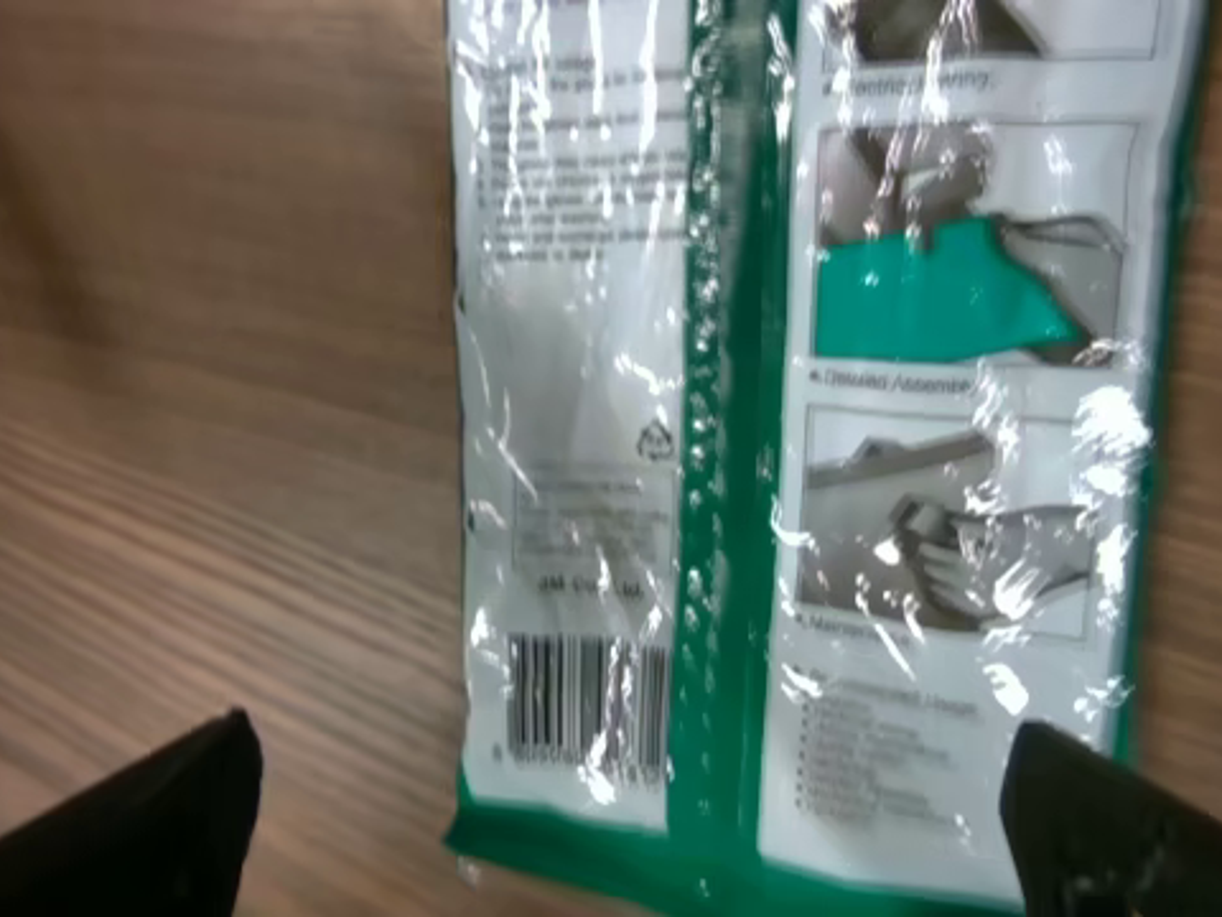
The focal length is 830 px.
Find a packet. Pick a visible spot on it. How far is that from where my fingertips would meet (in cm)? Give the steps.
Where the fingertips would meet: at (629, 759), depth ≈ 9.5 cm
Packet: at (823, 205), depth ≈ 15.4 cm
Forward = object depth - fingertip depth = 15.4 - 9.5 = 5.9 cm
Right of the fingertips ≈ 3.6 cm
Down from the fingertips ≈ -8.2 cm
Distance = √(forward² + right² + down²) = √(5.9² + 3.6² + (-8.2)²) = 10.7 cm
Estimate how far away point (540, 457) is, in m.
0.187
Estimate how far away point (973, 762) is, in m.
0.165
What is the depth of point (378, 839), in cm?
22.9
